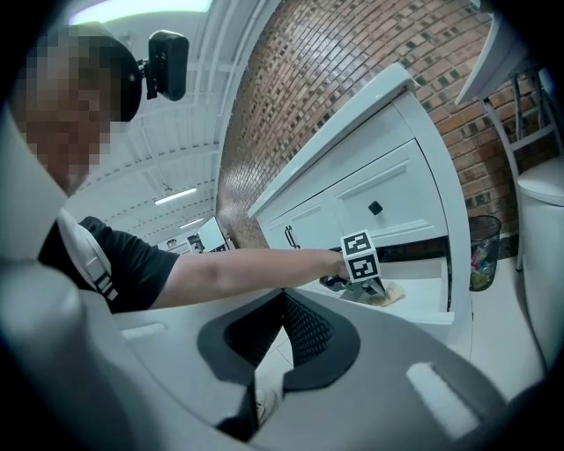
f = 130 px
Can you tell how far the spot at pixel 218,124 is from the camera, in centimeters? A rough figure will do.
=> 216 centimeters.
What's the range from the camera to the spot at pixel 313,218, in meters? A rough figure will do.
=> 0.51 meters.
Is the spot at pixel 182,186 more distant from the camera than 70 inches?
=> Yes.
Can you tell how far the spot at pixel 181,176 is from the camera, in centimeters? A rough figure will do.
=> 308 centimeters.
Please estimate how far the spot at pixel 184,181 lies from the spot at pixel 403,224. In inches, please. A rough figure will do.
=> 181 inches.
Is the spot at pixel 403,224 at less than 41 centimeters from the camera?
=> Yes.
